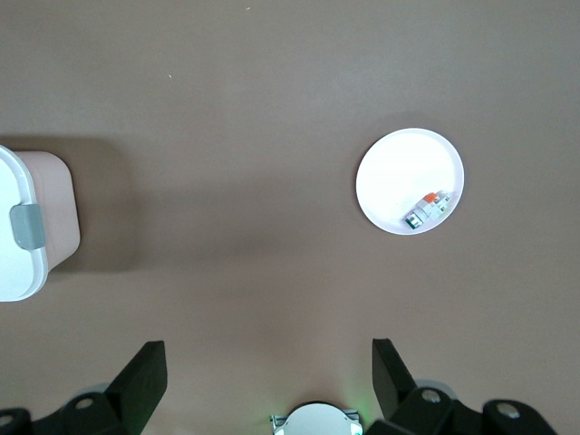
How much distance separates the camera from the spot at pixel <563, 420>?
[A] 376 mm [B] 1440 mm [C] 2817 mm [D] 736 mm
D
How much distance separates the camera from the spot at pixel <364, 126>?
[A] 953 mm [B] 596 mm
B
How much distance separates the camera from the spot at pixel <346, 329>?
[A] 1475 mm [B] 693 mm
B
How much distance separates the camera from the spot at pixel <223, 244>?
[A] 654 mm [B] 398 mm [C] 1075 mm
A
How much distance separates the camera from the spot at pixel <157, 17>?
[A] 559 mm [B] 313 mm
A
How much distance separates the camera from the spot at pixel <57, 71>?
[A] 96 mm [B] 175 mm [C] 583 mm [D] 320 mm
C
